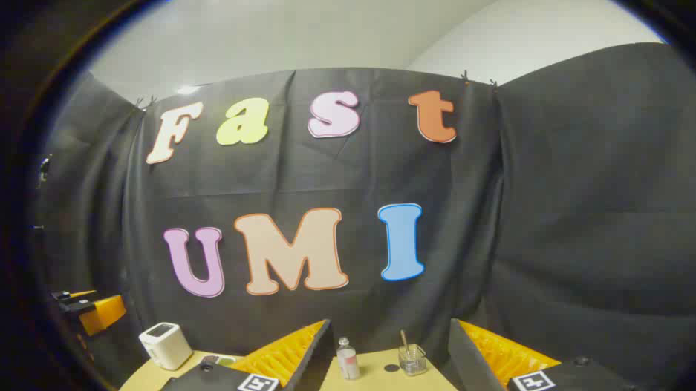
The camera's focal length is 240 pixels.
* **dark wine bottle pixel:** not in view
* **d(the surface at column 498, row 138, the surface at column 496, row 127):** 0.07 m
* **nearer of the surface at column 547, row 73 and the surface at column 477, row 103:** the surface at column 547, row 73
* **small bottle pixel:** column 348, row 360
